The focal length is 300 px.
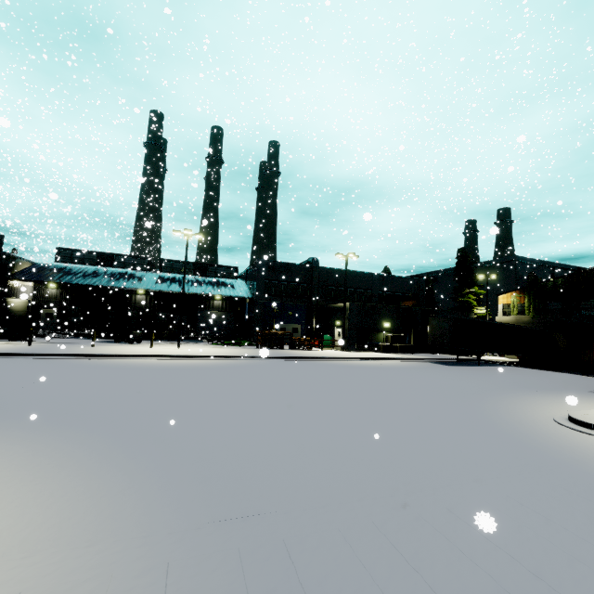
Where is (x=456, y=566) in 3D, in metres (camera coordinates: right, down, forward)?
(1.98, 3.35, 3.69)

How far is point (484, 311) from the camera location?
125 feet

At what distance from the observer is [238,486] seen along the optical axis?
204 inches

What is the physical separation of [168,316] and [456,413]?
1414 inches

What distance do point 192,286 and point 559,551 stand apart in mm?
36484

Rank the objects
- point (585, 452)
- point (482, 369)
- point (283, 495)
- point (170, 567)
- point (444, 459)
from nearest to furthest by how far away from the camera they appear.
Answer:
point (170, 567)
point (283, 495)
point (444, 459)
point (585, 452)
point (482, 369)

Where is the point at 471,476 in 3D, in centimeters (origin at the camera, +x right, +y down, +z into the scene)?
(354, 363, 601)

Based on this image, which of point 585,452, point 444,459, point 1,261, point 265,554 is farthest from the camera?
point 1,261

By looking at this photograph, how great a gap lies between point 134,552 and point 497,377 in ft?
73.5

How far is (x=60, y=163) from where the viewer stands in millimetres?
15180

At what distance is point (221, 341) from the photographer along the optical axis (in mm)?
34312

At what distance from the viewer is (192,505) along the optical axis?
4609mm

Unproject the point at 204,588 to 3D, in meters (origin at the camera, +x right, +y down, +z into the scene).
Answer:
(-0.99, 3.14, 3.19)

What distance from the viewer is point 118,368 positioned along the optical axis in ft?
51.4

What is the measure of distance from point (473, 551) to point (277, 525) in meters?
2.64

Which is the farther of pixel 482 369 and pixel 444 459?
pixel 482 369

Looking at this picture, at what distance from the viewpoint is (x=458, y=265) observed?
4056cm

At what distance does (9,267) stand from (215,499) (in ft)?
121

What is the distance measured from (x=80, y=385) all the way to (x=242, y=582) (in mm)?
11598

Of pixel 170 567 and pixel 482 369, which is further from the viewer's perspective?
pixel 482 369

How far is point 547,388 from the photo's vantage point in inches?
652

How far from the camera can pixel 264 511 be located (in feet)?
14.9

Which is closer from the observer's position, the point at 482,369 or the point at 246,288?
the point at 482,369
